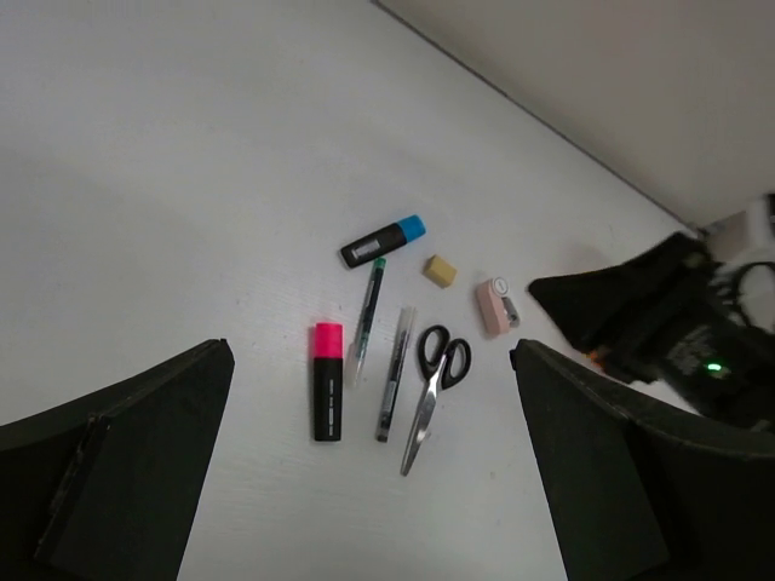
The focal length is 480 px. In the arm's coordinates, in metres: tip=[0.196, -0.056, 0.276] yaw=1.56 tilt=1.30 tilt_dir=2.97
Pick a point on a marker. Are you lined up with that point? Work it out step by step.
Marker: pixel (356, 357)
Where the gripper would land, going straight down: (208, 426)
Error right in the picture ≈ 0.125 m
Error up in the picture ≈ 0.069 m
Picture right, in the arm's axes = (cos(yaw), sin(yaw)) = (cos(1.56), sin(1.56)) = (0.011, 1.000)
Picture up, in the arm's axes = (-sin(yaw), cos(yaw)) = (-1.000, 0.011)
Move = error right · picture right + error up · picture up = 0.125 · (0.011, 1.000) + 0.069 · (-1.000, 0.011) = (-0.068, 0.126) m
New position = tip + move = (0.196, -0.056) + (-0.068, 0.126) = (0.128, 0.070) m
Distance to move = √((-0.068)² + 0.126²) = 0.143 m
Lined up (within 0.02 m)? 0.143 ≥ 0.02, so no
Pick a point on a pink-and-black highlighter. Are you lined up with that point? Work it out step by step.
Pink-and-black highlighter: pixel (329, 333)
Where the gripper would land, going straight down: (208, 426)
Error right in the picture ≈ 0.091 m
Error up in the picture ≈ 0.084 m
Picture right, in the arm's axes = (cos(yaw), sin(yaw)) = (cos(1.56), sin(1.56)) = (0.011, 1.000)
Picture up, in the arm's axes = (-sin(yaw), cos(yaw)) = (-1.000, 0.011)
Move = error right · picture right + error up · picture up = 0.091 · (0.011, 1.000) + 0.084 · (-1.000, 0.011) = (-0.083, 0.092) m
New position = tip + move = (0.196, -0.056) + (-0.083, 0.092) = (0.113, 0.036) m
Distance to move = √((-0.083)² + 0.092²) = 0.124 m
Lined up (within 0.02 m)? 0.124 ≥ 0.02, so no
